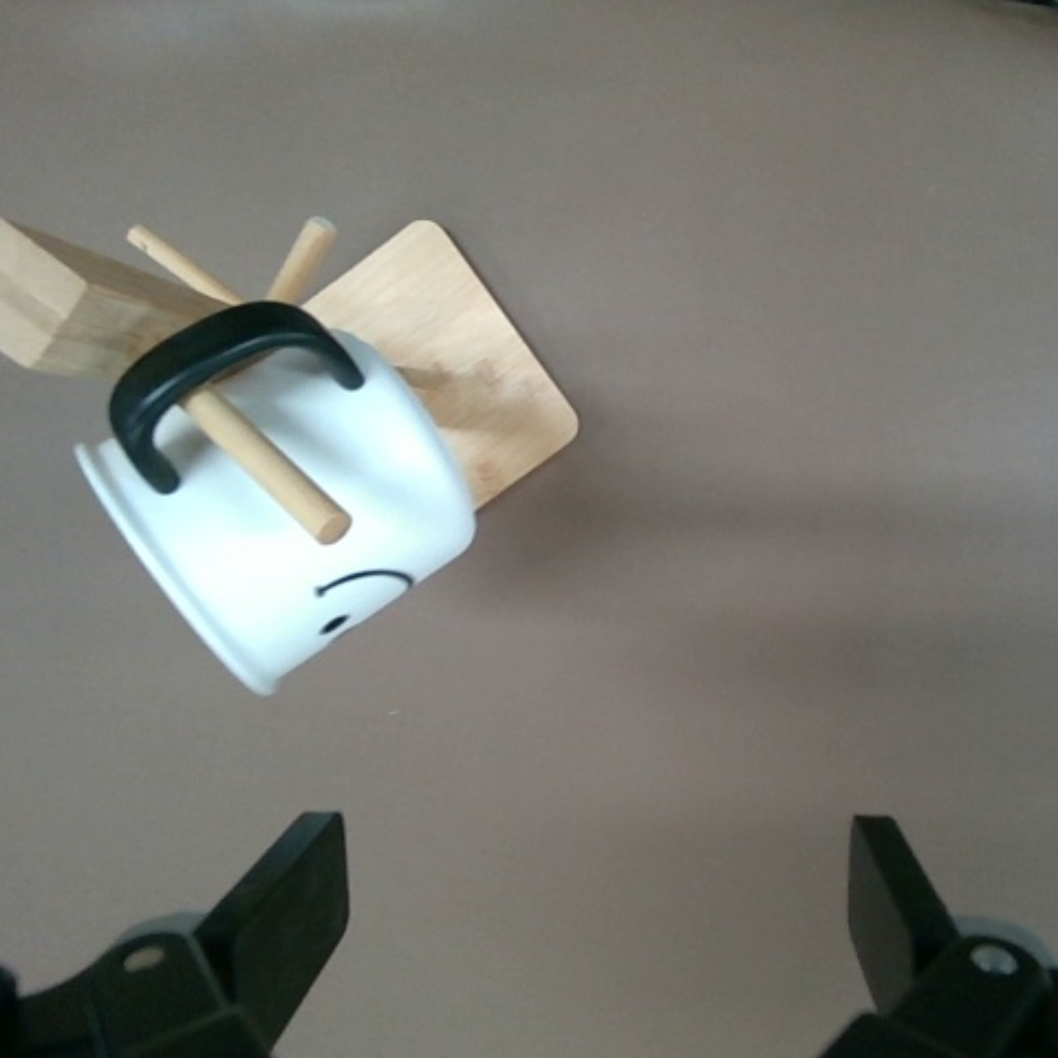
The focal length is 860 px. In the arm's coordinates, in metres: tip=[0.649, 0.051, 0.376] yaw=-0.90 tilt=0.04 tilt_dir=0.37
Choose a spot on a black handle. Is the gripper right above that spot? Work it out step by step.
Black handle: pixel (241, 331)
Where the gripper would land: (631, 605)
Error right in the picture ≈ -0.091 m
Error up in the picture ≈ 0.113 m
Picture right, in the arm's axes = (cos(yaw), sin(yaw)) = (cos(-0.90), sin(-0.90)) = (0.622, -0.783)
Picture up, in the arm's axes = (-sin(yaw), cos(yaw)) = (0.783, 0.622)
Move = error right * picture right + error up * picture up = -0.091 * (0.622, -0.783) + 0.113 * (0.783, 0.622) = (0.032, 0.142) m
Goal = tip + move = (0.649, 0.051) + (0.032, 0.142) = (0.681, 0.193) m
Length of the move = sqrt(0.032^2 + 0.142^2) = 0.146 m
Lined up (within 0.02 m)? 0.146 >= 0.02, so no
